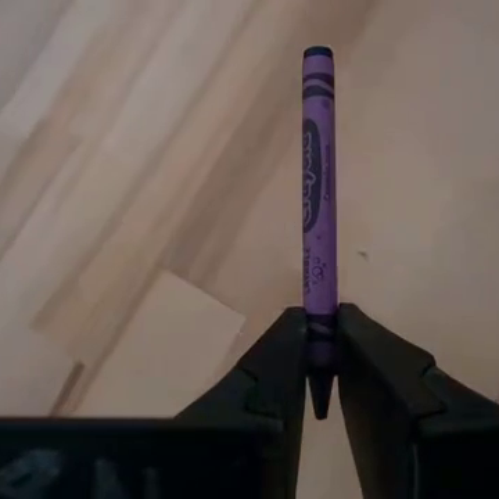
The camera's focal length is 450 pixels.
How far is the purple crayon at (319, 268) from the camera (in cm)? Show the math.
True size ≈ 8.9 cm
Opposite edges: (316, 47), (322, 417)
Size in the image = √((322 − 316)² + (417 − 47)²) = 370 px
Depth = focal length × true size / size in the image = 450 × 8.9 / 370 = 10.8 cm
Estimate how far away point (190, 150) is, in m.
0.20
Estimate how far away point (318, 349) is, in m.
0.10
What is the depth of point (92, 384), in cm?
18.3
